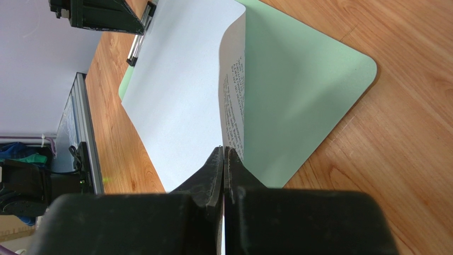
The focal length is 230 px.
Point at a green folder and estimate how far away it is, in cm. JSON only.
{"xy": [310, 75], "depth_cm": 15.6}
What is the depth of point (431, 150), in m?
0.11
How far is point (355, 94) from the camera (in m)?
0.14
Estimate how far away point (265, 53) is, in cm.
18.3
